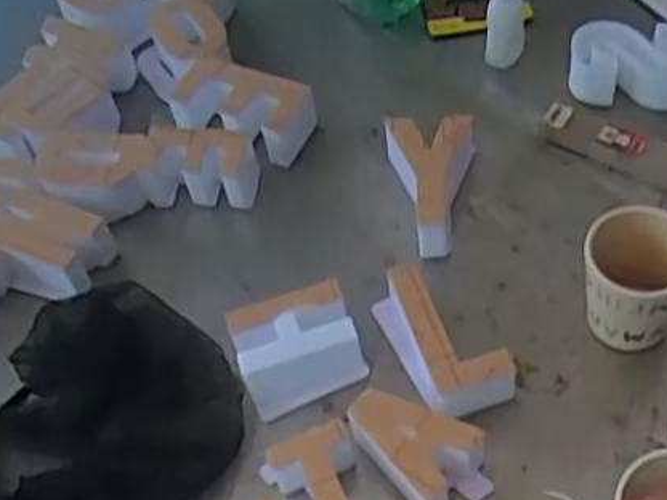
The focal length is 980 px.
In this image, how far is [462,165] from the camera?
812mm

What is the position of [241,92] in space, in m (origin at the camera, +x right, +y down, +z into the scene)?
(-0.079, -0.136, 0.859)

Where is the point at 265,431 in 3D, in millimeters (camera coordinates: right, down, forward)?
(-48, 130, 705)

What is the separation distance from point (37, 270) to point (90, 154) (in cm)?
10.4

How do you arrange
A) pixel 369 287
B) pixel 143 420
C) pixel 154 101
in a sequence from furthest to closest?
pixel 154 101 → pixel 369 287 → pixel 143 420

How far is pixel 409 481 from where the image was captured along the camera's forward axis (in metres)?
0.624

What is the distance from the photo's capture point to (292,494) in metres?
0.661

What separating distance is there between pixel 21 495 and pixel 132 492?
78mm

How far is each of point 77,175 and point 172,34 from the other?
19.6cm

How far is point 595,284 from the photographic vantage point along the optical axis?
646 mm

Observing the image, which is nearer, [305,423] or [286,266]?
[305,423]

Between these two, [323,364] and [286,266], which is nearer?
[323,364]

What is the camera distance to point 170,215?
0.847 metres

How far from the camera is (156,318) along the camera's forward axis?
2.482 ft

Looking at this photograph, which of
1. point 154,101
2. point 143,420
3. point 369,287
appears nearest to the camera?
point 143,420

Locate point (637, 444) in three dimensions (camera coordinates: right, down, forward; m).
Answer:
(0.207, 0.133, 0.652)

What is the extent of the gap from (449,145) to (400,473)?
11.24 inches

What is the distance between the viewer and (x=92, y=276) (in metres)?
0.815

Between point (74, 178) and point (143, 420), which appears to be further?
point (74, 178)

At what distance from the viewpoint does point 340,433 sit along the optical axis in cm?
65.8

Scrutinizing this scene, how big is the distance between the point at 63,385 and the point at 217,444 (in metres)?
0.122

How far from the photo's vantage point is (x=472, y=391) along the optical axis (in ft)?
2.150

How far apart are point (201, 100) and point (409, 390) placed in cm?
32.1
